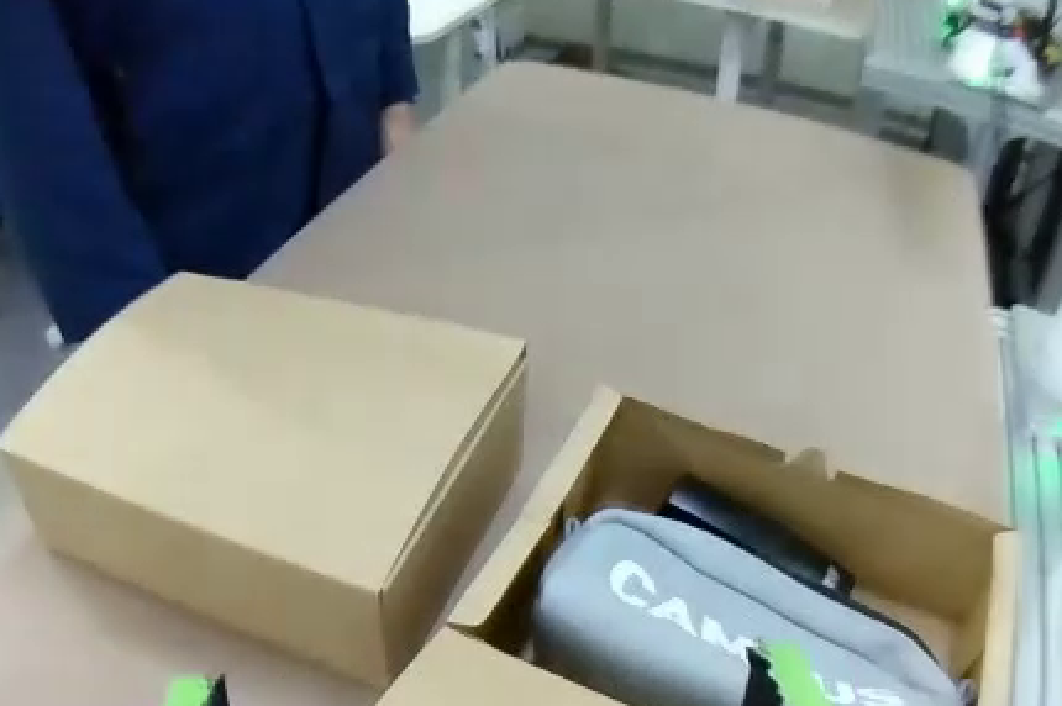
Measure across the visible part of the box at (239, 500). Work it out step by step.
Physical size: about 18.8 cm
Endpoints: (195, 610), (322, 299)
Size in pixels = sqrt((322 - 195)^2 + (610 - 299)^2) = 336 px
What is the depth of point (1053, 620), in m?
0.51
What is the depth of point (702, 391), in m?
0.63
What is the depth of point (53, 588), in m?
0.47
